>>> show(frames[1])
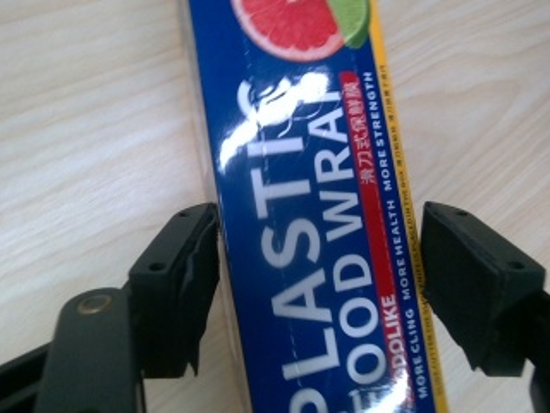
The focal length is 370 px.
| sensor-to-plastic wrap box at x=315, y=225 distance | 8.7 centimetres |
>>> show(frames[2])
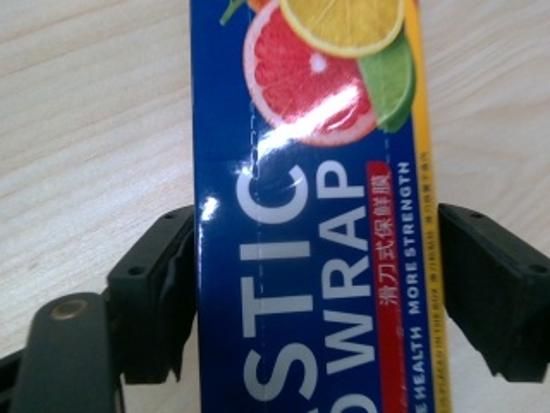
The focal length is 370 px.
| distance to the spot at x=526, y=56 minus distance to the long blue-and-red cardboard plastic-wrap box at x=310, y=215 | 6.6 centimetres |
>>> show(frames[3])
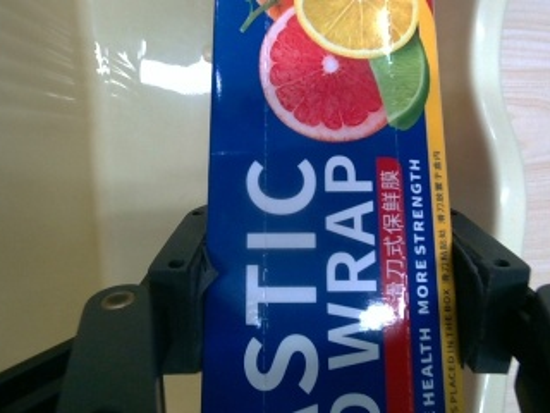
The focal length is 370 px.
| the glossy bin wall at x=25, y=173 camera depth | 15.0 centimetres |
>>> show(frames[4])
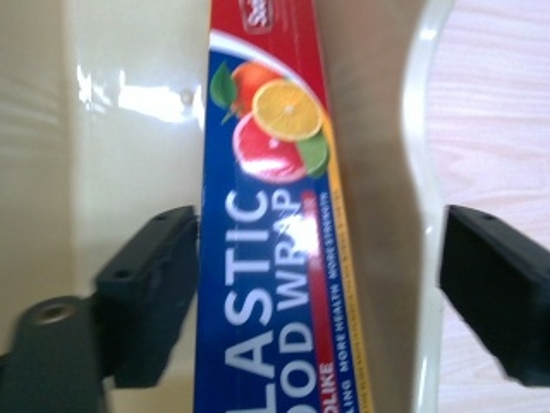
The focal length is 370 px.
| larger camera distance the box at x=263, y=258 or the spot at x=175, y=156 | The spot at x=175, y=156 |
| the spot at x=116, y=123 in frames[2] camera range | 12.1 centimetres |
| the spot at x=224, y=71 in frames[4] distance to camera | 15.5 centimetres |
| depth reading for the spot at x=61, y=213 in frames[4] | 21.3 centimetres |
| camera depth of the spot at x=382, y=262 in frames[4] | 13.5 centimetres |
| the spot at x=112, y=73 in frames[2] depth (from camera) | 12.2 centimetres |
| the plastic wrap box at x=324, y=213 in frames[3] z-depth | 8.0 centimetres |
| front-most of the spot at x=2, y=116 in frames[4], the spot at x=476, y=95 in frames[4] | The spot at x=2, y=116 in frames[4] |
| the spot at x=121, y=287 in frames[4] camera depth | 7.0 centimetres |
